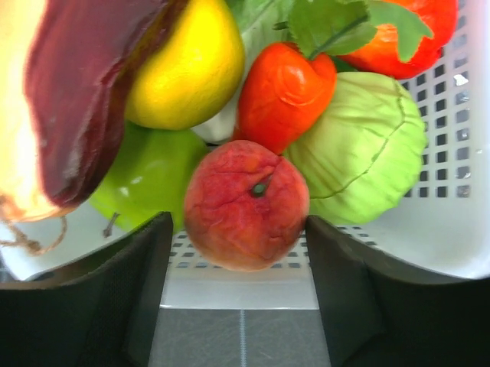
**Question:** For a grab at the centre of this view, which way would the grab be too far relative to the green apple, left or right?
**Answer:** right

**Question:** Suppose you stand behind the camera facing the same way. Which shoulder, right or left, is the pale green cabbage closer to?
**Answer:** right

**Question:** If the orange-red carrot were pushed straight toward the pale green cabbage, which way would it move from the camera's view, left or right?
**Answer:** right

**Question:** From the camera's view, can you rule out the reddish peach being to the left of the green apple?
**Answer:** yes

